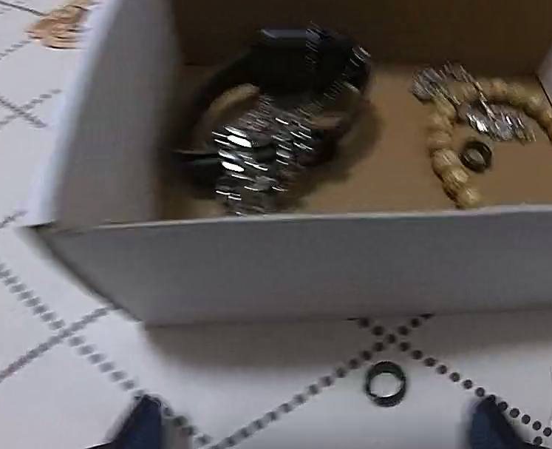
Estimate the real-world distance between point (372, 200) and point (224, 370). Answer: Approximately 0.079 meters.
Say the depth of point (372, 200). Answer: Estimated at 0.161 meters.
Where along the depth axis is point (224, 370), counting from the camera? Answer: Roughly 0.135 meters.
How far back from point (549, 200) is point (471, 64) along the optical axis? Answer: by 0.029 meters
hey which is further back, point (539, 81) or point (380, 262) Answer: Point (539, 81) lies farther out.
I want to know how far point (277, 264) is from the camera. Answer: About 0.097 meters.
